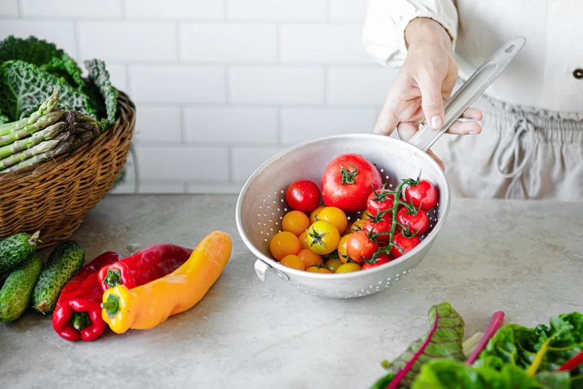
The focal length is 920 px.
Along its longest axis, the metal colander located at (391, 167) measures 41.5cm.
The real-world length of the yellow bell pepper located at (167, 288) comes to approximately 15.9cm.
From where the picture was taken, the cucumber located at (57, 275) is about 104.8cm away.
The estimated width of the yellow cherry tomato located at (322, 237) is 3.8cm.
